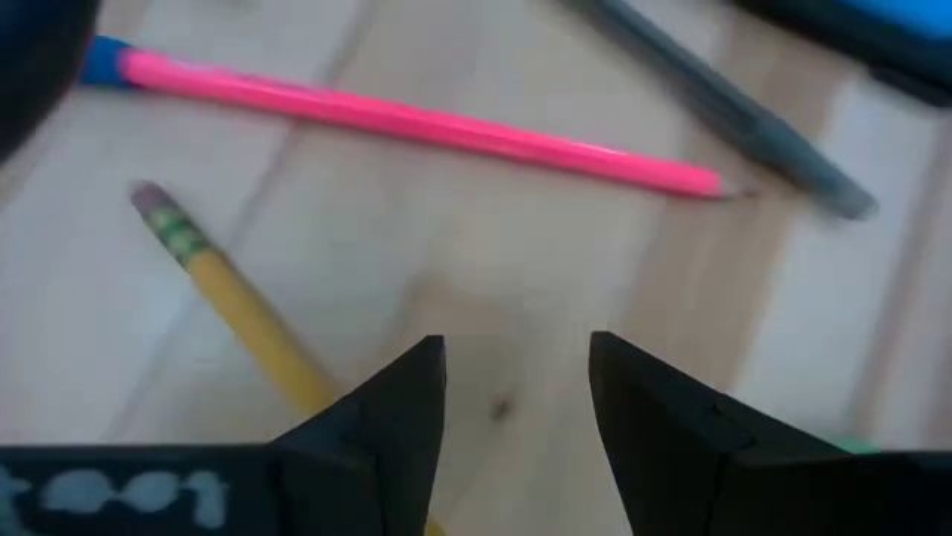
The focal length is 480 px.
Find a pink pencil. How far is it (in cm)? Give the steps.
Location: (417, 115)
Edges: (85, 58), (721, 177)
Size in the image = √((721 - 85)² + (177 - 58)²) = 647 px
True size ≈ 15.8 cm
Distance from the camera = focal length · true size / size in the image = 480 · 15.8 / 647 = 11.7 cm
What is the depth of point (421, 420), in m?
0.077
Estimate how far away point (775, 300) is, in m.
0.132
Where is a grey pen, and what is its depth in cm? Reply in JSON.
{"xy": [714, 91], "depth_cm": 13.5}
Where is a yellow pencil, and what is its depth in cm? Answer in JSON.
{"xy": [231, 298], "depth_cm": 10.9}
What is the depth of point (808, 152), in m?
0.136
